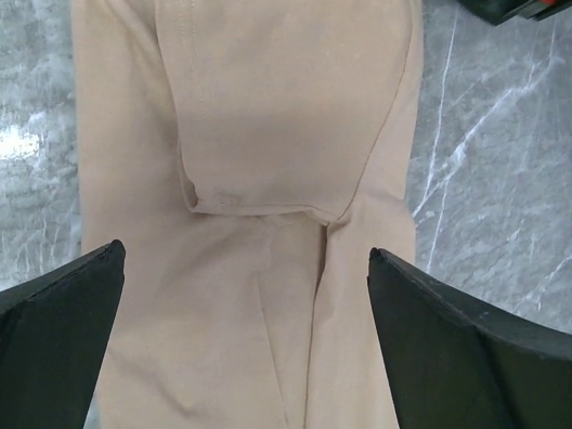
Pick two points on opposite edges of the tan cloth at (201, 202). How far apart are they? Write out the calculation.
True span ≈ 21.4 cm
Opposite edges: (81, 202), (402, 202)
Apparent span = 402 - 81 = 321 px
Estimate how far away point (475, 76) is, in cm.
33.7
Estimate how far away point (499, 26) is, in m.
0.342
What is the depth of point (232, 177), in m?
0.246
